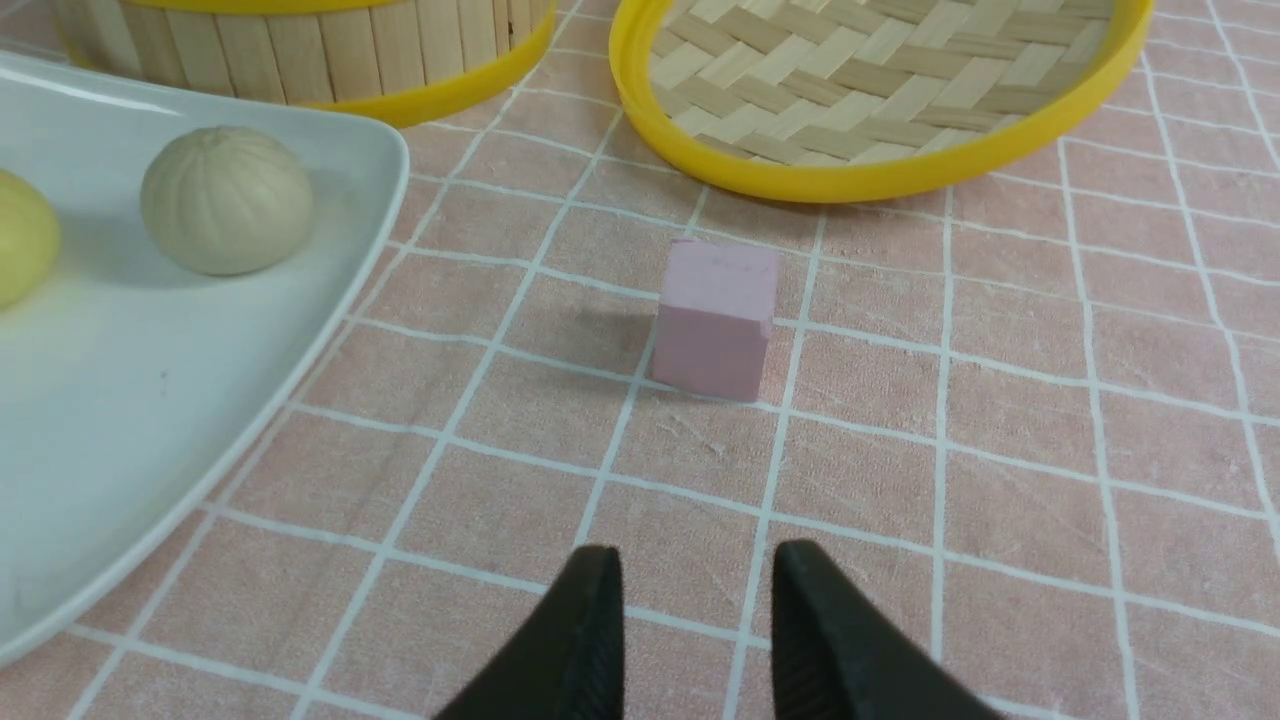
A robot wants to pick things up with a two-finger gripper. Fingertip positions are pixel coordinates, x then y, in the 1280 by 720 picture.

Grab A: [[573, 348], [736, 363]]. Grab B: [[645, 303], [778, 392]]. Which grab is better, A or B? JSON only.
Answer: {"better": "B", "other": "finger_hits_object"}

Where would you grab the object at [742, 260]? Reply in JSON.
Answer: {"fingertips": [[625, 328], [800, 355]]}

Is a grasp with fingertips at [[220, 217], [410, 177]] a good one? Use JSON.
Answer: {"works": false, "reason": "finger_hits_object"}

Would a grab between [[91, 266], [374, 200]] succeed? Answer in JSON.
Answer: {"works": true}

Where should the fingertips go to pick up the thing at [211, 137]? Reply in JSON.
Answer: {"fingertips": [[133, 248], [339, 212]]}

